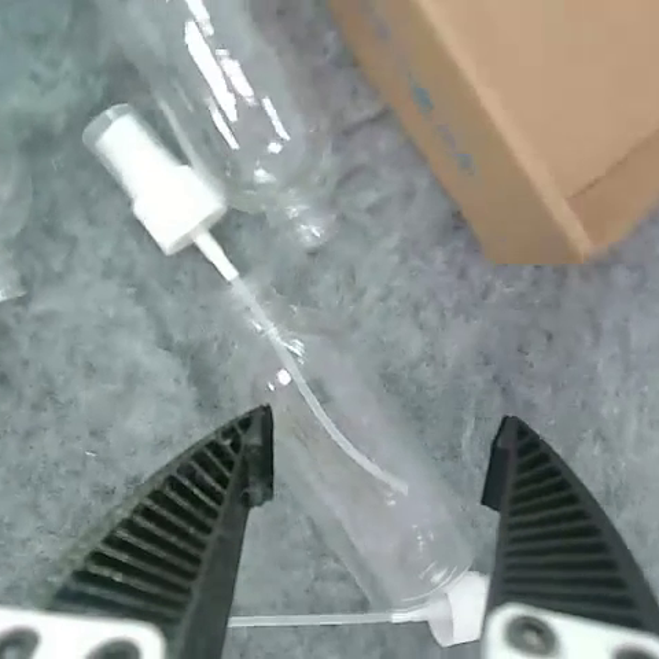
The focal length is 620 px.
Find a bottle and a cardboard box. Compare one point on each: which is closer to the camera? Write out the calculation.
Bottle: at (247, 131), depth ≈ 20.9 cm
Cardboard box: at (559, 116), depth ≈ 23.5 cm
Comparison: 20.9 < 23.5
Answer: bottle
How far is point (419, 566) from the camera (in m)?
0.223
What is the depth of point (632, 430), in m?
0.245
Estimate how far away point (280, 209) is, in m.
0.211
